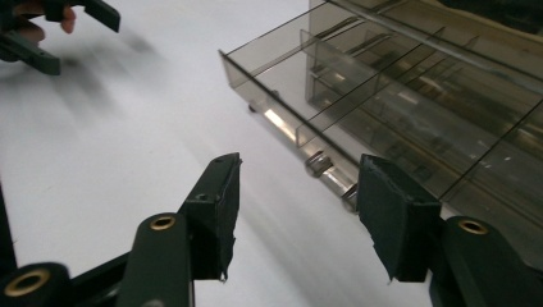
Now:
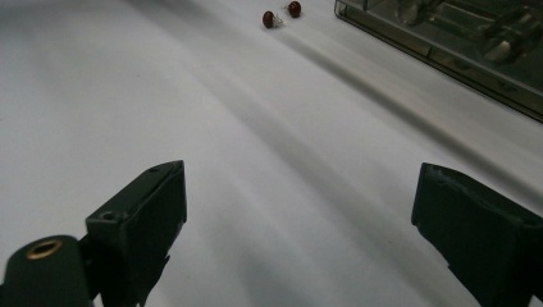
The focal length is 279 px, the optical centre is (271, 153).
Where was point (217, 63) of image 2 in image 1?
[211, 142]
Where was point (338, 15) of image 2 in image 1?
[308, 102]
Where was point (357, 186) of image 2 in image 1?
[305, 251]
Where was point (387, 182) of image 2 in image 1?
[326, 249]
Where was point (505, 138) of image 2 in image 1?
hidden
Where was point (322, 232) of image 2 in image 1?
[275, 286]
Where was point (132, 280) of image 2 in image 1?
on the gripper
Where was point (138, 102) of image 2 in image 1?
[151, 175]
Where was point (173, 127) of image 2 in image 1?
[176, 197]
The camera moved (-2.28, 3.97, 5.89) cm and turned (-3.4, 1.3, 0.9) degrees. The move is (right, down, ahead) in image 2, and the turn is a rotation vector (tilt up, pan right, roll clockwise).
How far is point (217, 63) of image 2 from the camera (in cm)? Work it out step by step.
Same point in image 1: (211, 142)
Lens distortion: small
Without the rotation = (211, 142) rotated by (3.4, -1.3, -0.9) degrees = (204, 126)
Shift in y = 126 - 63 = 63 px
Pixels from centre = 126 - 153 = -27 px
Depth = (focal length * move down - pixels from centre * move ahead) / shift = (279 * 3.97 - (-27) * 5.89) / 63 = (1107.63 - (-159.03)) / 63 = 1266.66 / 63 = 20.1 cm
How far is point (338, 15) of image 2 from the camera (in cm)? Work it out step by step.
Same point in image 1: (308, 102)
Lens distortion: small
Without the rotation = (308, 102) rotated by (3.4, -1.3, -0.9) degrees = (301, 84)
Shift in y = 84 - 15 = 69 px
Pixels from centre = 84 - 153 = -69 px
Depth = (focal length * move down - pixels from centre * move ahead) / shift = (279 * 3.97 - (-69) * 5.89) / 69 = (1107.63 - (-406.41)) / 69 = 1514.04 / 69 = 21.9 cm
